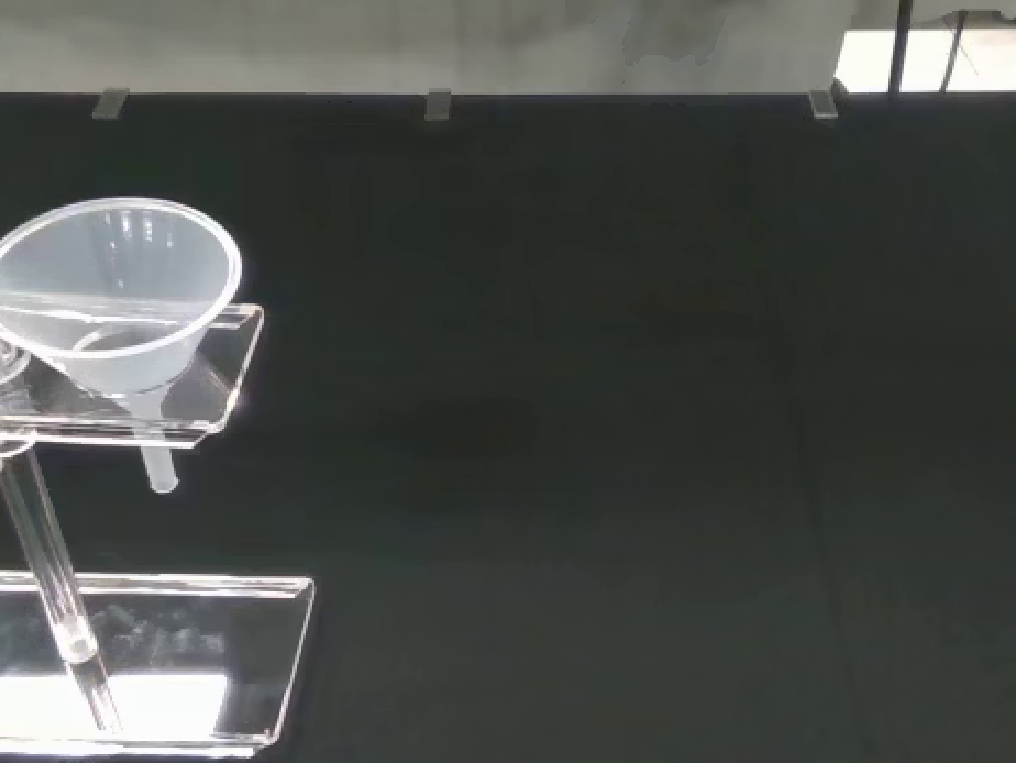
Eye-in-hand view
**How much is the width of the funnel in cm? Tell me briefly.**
8.0 cm or so.

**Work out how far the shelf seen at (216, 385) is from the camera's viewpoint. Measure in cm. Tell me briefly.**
Close to 49.9 cm.

